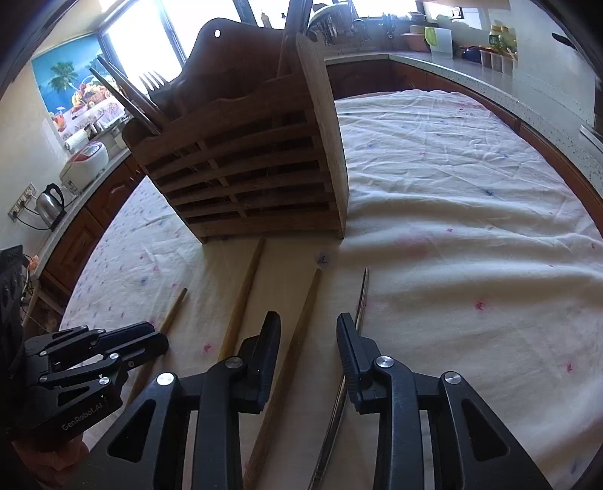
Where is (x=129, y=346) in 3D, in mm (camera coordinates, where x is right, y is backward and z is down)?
(-122, -117, 60)

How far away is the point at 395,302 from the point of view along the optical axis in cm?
12.9

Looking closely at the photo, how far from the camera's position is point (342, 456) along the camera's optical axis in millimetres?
84

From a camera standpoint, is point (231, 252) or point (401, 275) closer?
point (401, 275)

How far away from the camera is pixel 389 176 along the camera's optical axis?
0.200 meters

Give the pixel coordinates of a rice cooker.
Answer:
(85, 164)

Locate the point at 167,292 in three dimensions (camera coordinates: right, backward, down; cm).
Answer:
(-12.8, -18.5, 3.1)

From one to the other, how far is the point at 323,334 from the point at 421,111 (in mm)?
370

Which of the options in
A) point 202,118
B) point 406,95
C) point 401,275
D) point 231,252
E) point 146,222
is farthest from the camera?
point 406,95

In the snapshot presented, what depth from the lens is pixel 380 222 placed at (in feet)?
0.556

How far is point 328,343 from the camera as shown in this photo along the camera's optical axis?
0.410ft

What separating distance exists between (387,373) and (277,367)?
7.1 centimetres

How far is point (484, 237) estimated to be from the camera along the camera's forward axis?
134 mm

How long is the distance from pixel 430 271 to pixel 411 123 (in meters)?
0.250

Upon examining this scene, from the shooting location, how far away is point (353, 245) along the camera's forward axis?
163mm

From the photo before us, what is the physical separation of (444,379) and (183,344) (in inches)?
6.50

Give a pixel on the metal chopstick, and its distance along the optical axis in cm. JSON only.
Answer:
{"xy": [362, 298], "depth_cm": 13.6}

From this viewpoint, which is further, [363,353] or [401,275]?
[401,275]

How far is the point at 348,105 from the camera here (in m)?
0.349

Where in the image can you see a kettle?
(51, 205)
